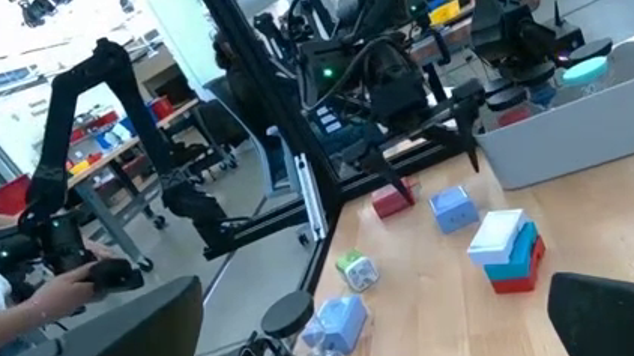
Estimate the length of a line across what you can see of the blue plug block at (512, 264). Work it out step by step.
Real size ≈ 4.8 cm
Edge pixels: (497, 280), (535, 240)
Apparent size = √((535 − 497)² + (280 − 240)²) = 55 px
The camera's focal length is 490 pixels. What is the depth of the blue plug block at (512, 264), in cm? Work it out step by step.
Distance from the camera = focal length × real size / apparent size = 490 × 4.8 / 55 = 42.8 cm
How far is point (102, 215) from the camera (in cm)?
371.4
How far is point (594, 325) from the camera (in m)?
0.091
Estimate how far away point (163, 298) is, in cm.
9.1
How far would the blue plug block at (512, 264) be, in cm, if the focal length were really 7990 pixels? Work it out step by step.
Distance from the camera = focal length × real size / apparent size = 7990 × 4.8 / 55 = 697.3 cm
